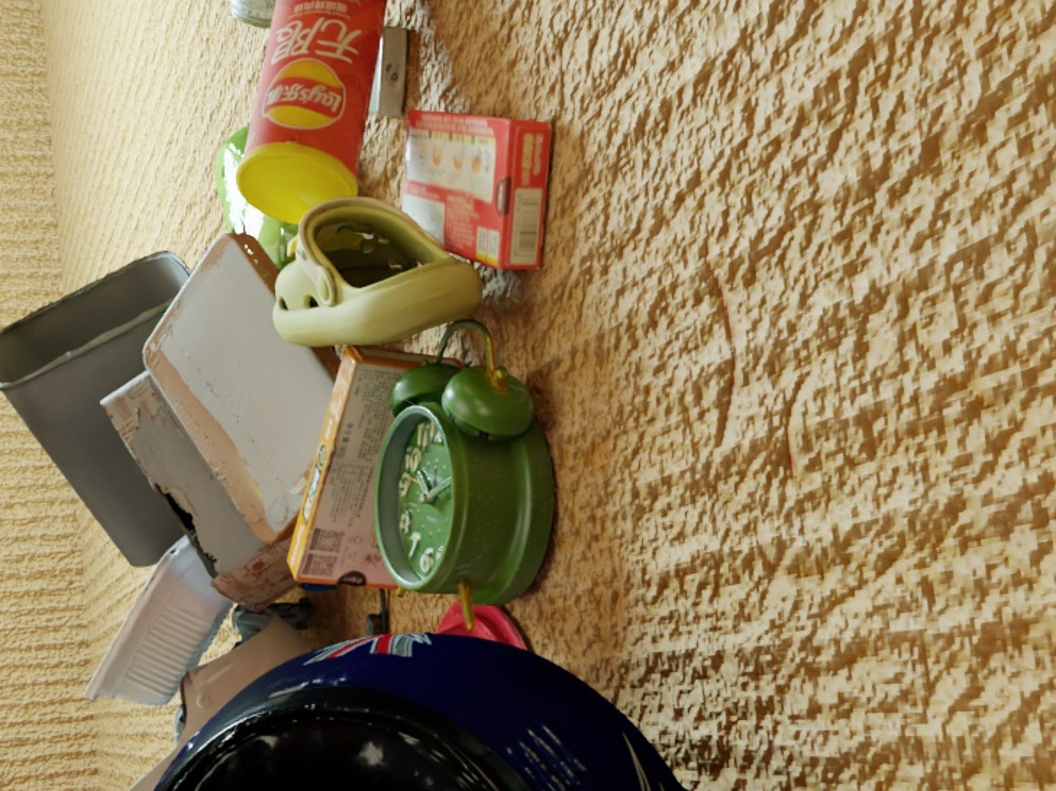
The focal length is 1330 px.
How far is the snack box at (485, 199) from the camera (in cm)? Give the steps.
Edge pixels: (479, 115), (479, 264)
Real size ≈ 8.3 cm
Size in the image = 264 - 115 = 149 px
Distance from the camera = focal length · real size / size in the image = 1330 · 8.3 / 149 = 74.1 cm
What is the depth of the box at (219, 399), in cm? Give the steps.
Edge pixels: (226, 234), (260, 608)
Real size ≈ 26.6 cm
Size in the image = √((260 - 226)² + (608 - 234)²) = 376 px
Distance from the camera = focal length · real size / size in the image = 1330 · 26.6 / 376 = 94.1 cm
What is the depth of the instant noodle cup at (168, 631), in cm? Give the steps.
Edge pixels: (187, 537), (90, 700)
Real size ≈ 15.1 cm
Size in the image = √((187 - 90)² + (700 - 537)²) = 190 px
Distance from the camera = focal length · real size / size in the image = 1330 · 15.1 / 190 = 105.7 cm
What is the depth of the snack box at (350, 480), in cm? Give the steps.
Edge pixels: (376, 347), (339, 584)
Real size ≈ 14.6 cm
Size in the image = √((376 - 339)² + (584 - 347)²) = 240 px
Distance from the camera = focal length · real size / size in the image = 1330 · 14.6 / 240 = 80.9 cm
